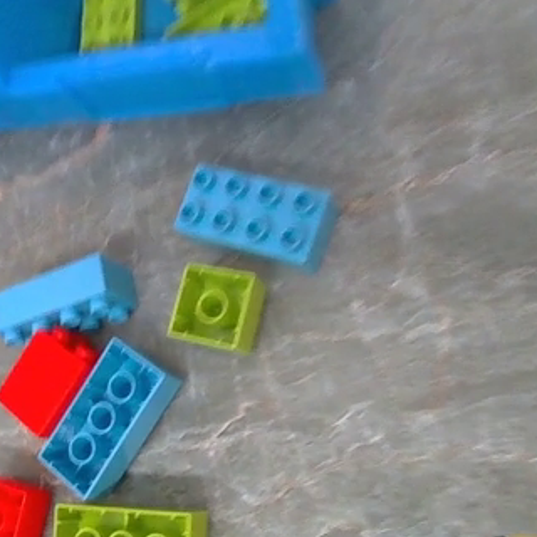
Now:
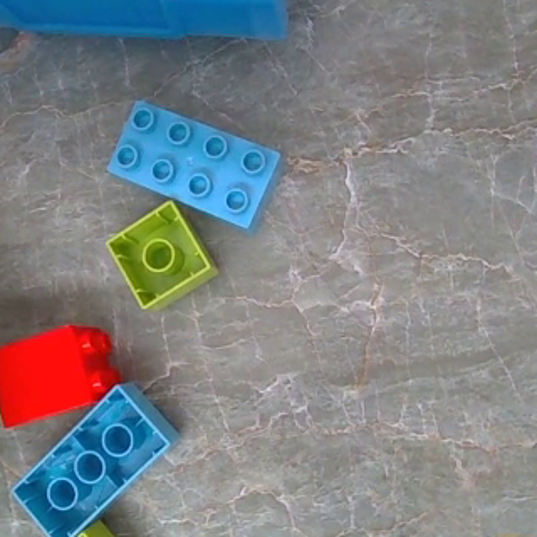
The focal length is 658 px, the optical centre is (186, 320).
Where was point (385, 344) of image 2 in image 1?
[456, 365]
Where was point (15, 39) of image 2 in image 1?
[95, 133]
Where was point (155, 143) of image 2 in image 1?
[214, 198]
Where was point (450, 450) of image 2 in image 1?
out of view
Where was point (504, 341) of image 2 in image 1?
out of view
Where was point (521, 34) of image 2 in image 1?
out of view
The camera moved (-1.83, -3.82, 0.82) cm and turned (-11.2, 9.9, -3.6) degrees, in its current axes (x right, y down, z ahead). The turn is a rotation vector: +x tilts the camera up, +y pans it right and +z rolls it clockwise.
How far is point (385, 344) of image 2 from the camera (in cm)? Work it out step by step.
Same point in image 1: (456, 365)
Lens distortion: small
Corrected for the turn = (456, 365) rotated by (11.2, -9.9, 3.6) degrees = (332, 249)
Parallax in y = 249 - 344 = -95 px
Pixels from centre = 249 - 320 = -71 px
Depth = (focal length * move down - pixels from centre * move ahead) / parallax = (658 * (-3.82) - (-71) * 0.82) / (-95) = (-2513.56 - (-58.22)) / (-95) = -2455.34 / (-95) = 25.8 cm
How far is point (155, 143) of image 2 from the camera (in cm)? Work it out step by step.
Same point in image 1: (214, 198)
Lens distortion: small
Corrected for the turn = (214, 198) rotated by (11.2, -9.9, 3.6) degrees = (110, 55)
Parallax in y = 55 - 143 = -88 px
Pixels from centre = 55 - 320 = -265 px
Depth = (focal length * move down - pixels from centre * move ahead) / parallax = (658 * (-3.82) - (-265) * 0.82) / (-88) = (-2513.56 - (-217.3)) / (-88) = -2296.26 / (-88) = 26.1 cm
